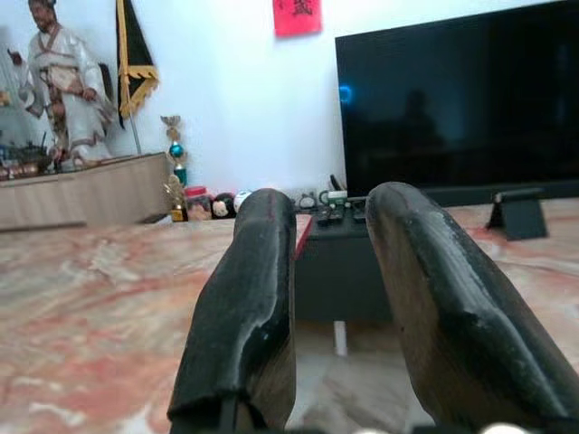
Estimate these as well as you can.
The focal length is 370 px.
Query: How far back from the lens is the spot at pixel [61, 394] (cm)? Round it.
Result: 36 cm.
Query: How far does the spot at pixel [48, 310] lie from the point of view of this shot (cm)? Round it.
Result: 56 cm.
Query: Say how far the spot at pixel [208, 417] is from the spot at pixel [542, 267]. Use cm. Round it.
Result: 56 cm.
